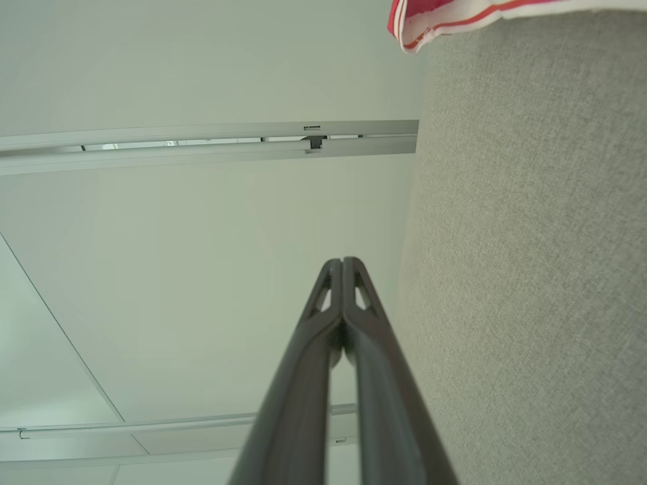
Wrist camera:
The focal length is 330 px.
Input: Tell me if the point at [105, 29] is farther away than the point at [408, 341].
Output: Yep
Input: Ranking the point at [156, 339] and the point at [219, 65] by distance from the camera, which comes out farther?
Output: The point at [156, 339], I'd say.
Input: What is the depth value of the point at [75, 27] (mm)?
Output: I'd say 548 mm.
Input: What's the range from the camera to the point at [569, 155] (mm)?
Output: 153 mm or so.
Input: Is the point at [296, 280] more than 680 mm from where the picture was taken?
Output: Yep
